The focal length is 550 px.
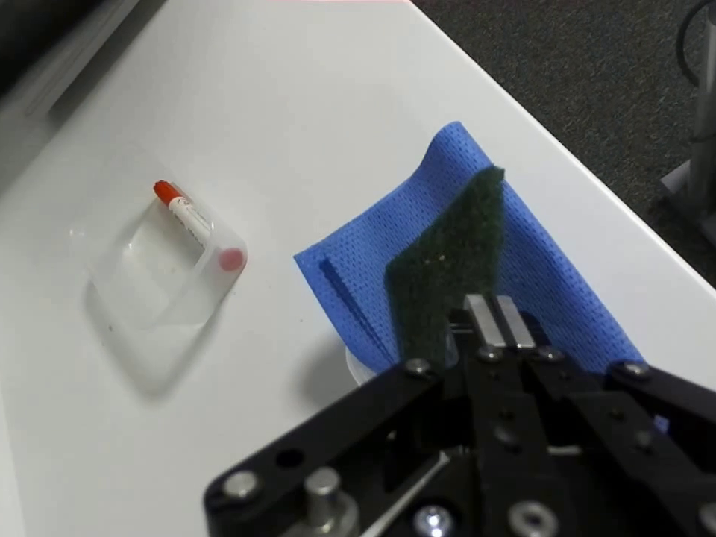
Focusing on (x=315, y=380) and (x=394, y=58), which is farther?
(x=394, y=58)

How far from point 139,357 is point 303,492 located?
0.446 meters

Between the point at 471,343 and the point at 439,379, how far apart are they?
0.099 ft

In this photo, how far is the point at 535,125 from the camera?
0.347 metres

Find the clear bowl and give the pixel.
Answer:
[153, 293]

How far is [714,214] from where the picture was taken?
3.372 feet

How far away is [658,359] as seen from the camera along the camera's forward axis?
277 millimetres

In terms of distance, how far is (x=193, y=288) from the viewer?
41.8cm

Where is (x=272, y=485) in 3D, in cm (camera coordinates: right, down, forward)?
(-1.3, 3.4, 8.7)

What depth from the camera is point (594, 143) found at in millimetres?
1228

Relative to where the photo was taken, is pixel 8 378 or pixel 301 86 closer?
pixel 301 86

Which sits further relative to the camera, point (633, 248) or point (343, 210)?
point (343, 210)

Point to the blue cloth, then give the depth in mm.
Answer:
[561, 284], 229 mm

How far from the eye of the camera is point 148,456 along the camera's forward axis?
0.456 meters

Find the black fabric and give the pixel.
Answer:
[457,254]

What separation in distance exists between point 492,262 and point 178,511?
356 millimetres

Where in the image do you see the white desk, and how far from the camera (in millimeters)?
(40,389), 554 millimeters

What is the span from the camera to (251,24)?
0.530m

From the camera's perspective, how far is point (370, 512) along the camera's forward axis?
0.319 ft

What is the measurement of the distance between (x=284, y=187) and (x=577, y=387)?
1.195ft

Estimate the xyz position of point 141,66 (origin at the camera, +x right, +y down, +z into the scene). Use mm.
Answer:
(-233, -218, 609)
